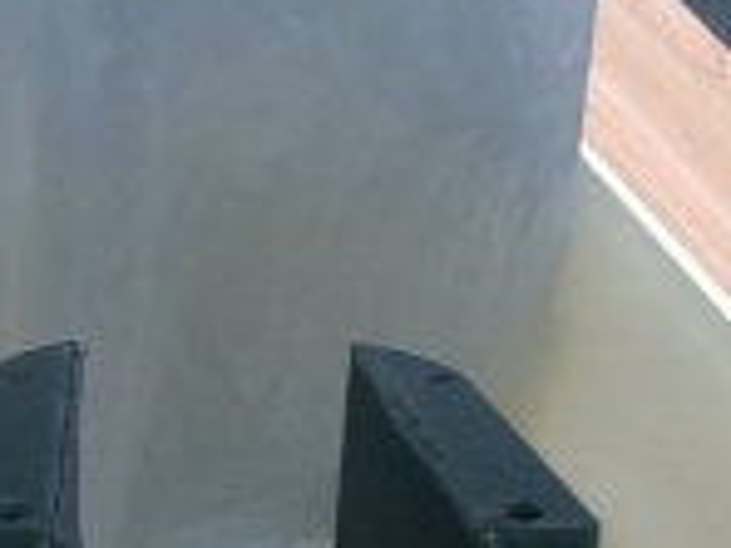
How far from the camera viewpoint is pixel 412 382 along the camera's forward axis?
0.099 metres

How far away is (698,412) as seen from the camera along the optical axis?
0.173 meters

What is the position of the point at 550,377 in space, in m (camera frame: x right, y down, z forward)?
(0.030, 0.018, 0.195)

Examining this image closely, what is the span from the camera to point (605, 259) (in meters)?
0.181

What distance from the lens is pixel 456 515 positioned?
0.079 metres

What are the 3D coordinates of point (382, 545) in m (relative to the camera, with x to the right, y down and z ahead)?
(0.001, 0.023, 0.092)

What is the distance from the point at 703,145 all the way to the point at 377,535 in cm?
37.3

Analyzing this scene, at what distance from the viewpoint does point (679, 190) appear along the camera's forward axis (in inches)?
16.49

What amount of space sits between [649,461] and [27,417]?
0.123m

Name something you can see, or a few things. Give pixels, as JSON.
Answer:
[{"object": "bag", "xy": [185, 91]}]

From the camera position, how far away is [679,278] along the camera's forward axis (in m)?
0.171

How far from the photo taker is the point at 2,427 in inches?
3.24

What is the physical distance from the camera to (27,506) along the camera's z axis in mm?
70
